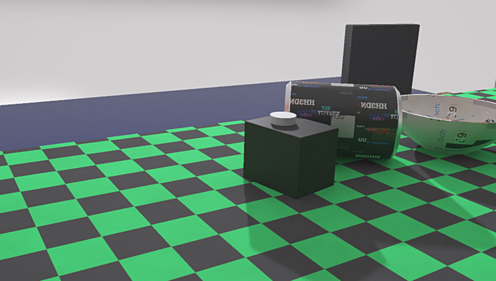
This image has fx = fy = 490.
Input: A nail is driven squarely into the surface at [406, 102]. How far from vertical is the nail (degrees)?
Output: Roughly 69 degrees
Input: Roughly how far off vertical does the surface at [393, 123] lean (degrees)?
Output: Roughly 14 degrees
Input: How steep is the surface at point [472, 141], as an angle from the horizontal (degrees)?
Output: Roughly 47 degrees
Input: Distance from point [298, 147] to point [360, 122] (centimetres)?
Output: Roughly 10 cm
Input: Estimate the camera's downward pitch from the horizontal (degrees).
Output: Roughly 17 degrees
